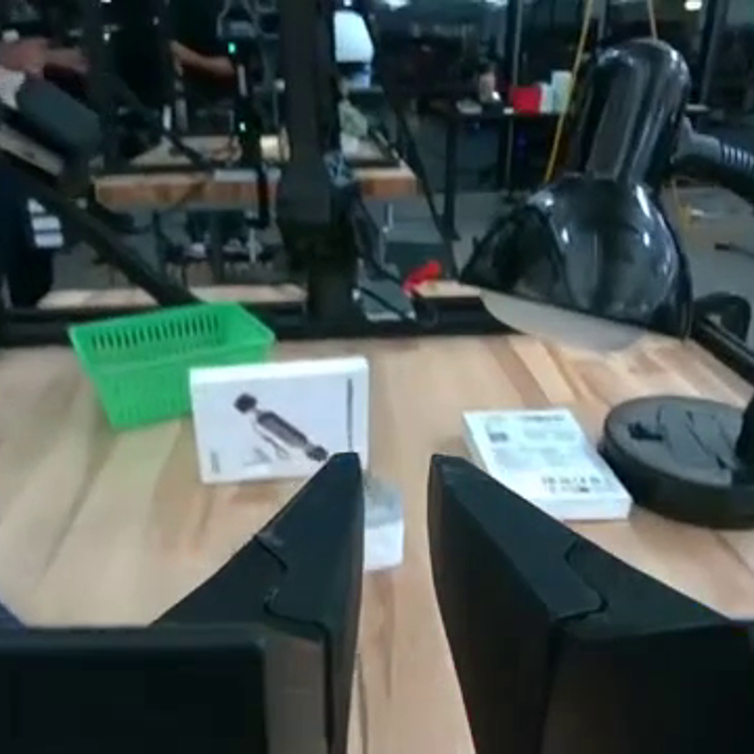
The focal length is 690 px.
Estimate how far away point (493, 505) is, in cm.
8.6
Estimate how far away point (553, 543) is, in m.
0.075
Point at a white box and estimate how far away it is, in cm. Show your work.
Pixel: (277, 411)
Opposite edges: (195, 426), (368, 414)
Span in the image = sqrt((368 - 195)**2 + (426 - 414)**2) = 173 px
True span ~ 11.5 cm
Distance = focal length * true span / span in the image = 690 * 11.5 / 173 = 45.9 cm
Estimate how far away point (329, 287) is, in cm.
70.2
